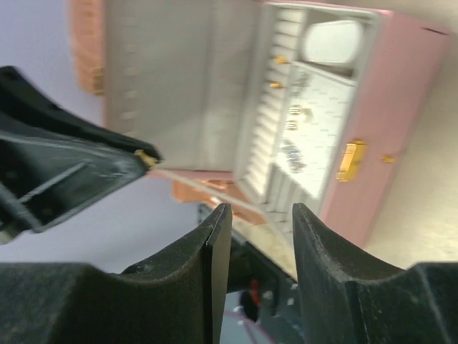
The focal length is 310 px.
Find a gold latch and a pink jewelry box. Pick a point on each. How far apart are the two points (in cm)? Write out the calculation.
Gold latch: pixel (356, 146), depth ≈ 25.3 cm
Pink jewelry box: pixel (293, 127), depth ≈ 31.9 cm
Difference across the image ≈ 5.2 cm
Depth difference = 31.9 - 25.3 = 6.6 cm
Distance = sqrt(difference across the image^2 + depth difference^2) = sqrt(5.2^2 + 6.6^2) = 8.4 cm
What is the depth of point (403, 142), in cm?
29.0
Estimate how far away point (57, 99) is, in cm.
62.5
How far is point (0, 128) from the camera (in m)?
0.173
